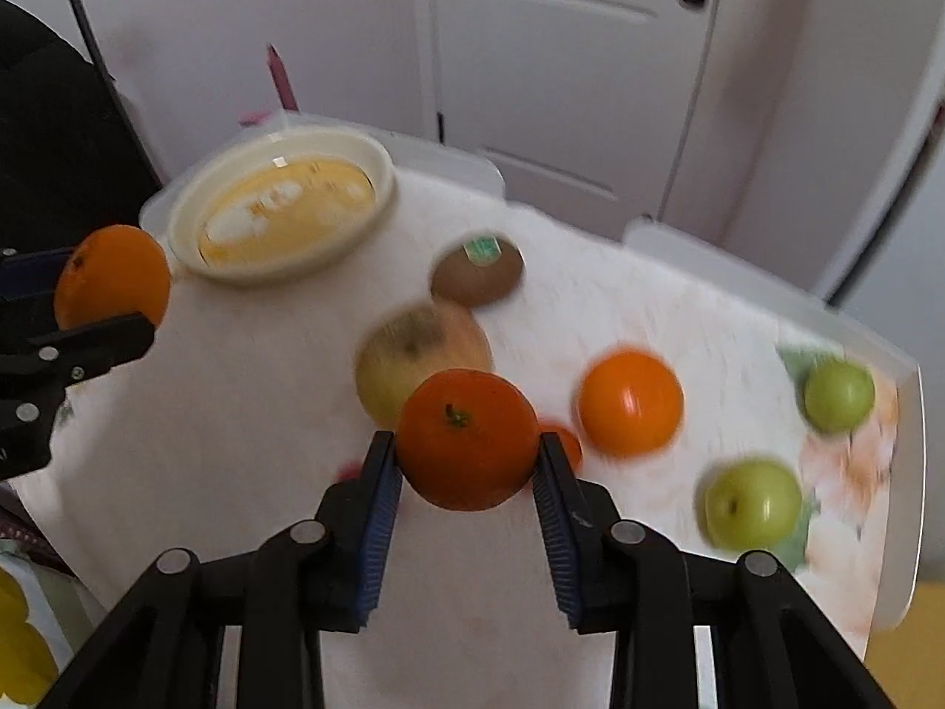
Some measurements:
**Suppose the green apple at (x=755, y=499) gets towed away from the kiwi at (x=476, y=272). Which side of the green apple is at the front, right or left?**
Right

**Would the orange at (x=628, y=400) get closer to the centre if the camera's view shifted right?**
Yes

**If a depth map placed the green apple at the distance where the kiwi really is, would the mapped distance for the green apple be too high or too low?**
Too high

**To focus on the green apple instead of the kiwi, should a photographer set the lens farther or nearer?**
Nearer

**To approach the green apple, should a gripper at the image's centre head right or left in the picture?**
Right

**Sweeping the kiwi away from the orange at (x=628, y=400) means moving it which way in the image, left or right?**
Left

